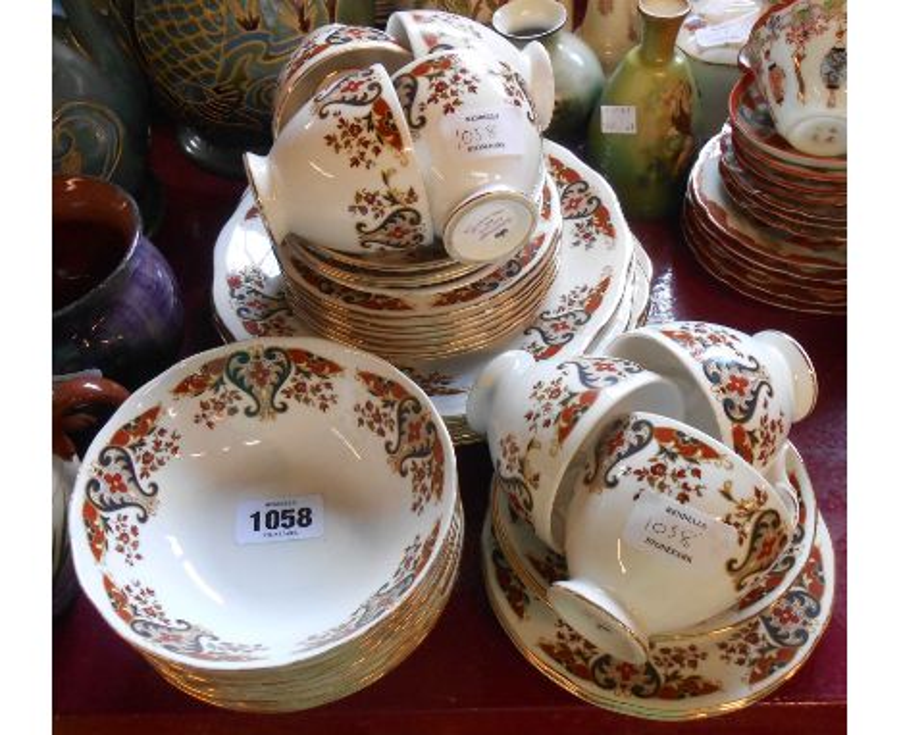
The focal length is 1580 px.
distance camera to the cereal bowl at 262,503 (metres) = 0.635
measured depth of the teacup at 665,533 (metres) = 0.542
farther from lens, the spot at pixel 233,74 or the spot at pixel 76,391 = spot at pixel 233,74
3D distance between the teacup at 665,533 and the cereal bowl at 262,503 (metres) = 0.176
